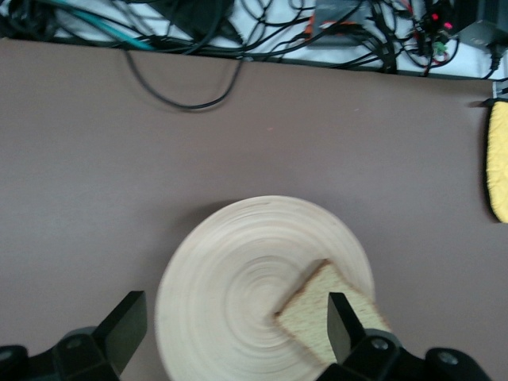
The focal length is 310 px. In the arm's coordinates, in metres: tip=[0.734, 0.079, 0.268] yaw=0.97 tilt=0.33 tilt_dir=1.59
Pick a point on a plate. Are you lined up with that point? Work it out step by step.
Plate: pixel (248, 257)
Spot straight below the gripper: (198, 261)
Offset right in the picture ≈ 0.069 m
Offset up in the picture ≈ 0.001 m
Picture right, in the arm's axes = (cos(yaw), sin(yaw)) = (cos(0.97), sin(0.97)) = (0.565, 0.825)
Picture up, in the arm's axes = (-sin(yaw), cos(yaw)) = (-0.825, 0.565)
Move = offset right * picture right + offset up * picture up = 0.069 * (0.565, 0.825) + 0.001 * (-0.825, 0.565) = (0.038, 0.057) m
Goal = tip + move = (0.734, 0.079) + (0.038, 0.057) = (0.772, 0.136) m
Distance to move = sqrt(0.038^2 + 0.057^2) = 0.069 m
Lined up (within 0.02 m)? 0.069 >= 0.02, so no
